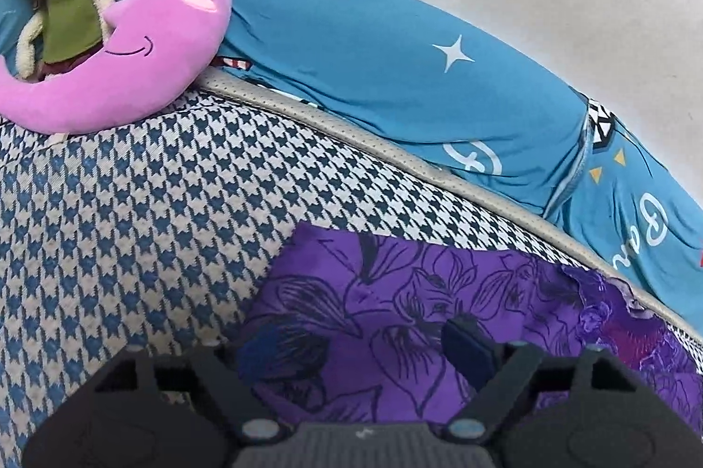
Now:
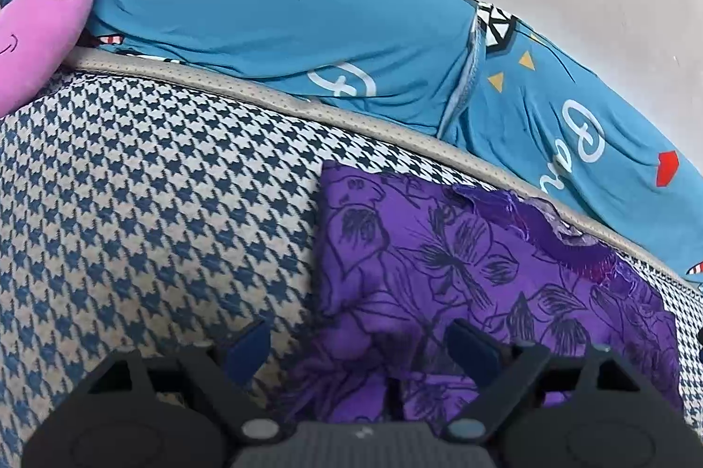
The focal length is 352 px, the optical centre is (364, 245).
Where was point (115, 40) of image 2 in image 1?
[241, 64]
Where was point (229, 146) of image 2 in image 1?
[387, 210]
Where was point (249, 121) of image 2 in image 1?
[397, 184]
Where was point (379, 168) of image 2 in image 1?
[505, 245]
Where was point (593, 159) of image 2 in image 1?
[656, 243]
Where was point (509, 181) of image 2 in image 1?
[593, 260]
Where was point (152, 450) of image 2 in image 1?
on the gripper
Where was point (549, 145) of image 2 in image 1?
[626, 231]
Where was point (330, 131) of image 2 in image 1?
[463, 203]
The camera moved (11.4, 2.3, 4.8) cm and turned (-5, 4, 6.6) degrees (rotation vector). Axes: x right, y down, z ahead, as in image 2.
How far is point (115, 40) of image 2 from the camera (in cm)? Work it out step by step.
Same point in image 1: (241, 64)
Lens distortion: too large to triangulate
Depth by eye ≈ 31.9 cm
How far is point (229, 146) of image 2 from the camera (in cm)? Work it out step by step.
Same point in image 1: (387, 210)
Lens distortion: too large to triangulate
Depth by eye ≈ 28.9 cm
